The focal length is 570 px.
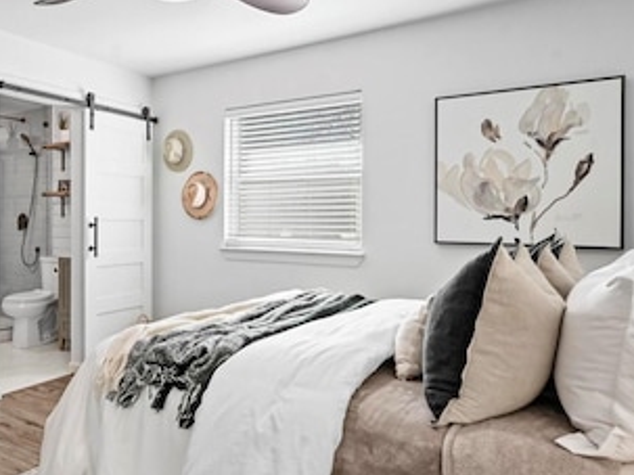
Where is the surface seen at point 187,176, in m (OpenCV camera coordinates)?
(-1.15, -0.53, 4.86)

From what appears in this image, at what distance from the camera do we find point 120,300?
15.3ft

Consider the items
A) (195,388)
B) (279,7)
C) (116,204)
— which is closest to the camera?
(195,388)

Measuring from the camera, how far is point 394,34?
4.06 meters

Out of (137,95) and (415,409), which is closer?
(415,409)

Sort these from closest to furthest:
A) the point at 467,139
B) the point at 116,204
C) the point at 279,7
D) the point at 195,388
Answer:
the point at 195,388, the point at 279,7, the point at 467,139, the point at 116,204

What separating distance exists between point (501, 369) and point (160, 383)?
1.00m

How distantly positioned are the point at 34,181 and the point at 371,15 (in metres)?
4.05

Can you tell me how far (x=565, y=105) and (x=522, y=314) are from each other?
2.36 m

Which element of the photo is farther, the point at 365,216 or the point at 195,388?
the point at 365,216

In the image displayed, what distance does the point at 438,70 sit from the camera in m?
3.94

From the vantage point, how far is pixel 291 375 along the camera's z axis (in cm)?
175

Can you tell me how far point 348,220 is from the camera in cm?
429

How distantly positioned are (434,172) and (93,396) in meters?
2.71

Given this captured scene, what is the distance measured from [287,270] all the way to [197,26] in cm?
192

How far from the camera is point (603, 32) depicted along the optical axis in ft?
11.7

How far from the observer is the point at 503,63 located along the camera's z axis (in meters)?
3.79

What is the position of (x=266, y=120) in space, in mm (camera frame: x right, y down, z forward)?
(-433, -947, 4610)

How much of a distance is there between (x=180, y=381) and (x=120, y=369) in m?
0.27

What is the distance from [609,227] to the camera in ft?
11.7

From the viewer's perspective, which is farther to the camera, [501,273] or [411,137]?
[411,137]

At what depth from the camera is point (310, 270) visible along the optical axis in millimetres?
4400

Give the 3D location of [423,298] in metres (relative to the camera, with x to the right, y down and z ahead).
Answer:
(0.64, 0.39, 4.04)
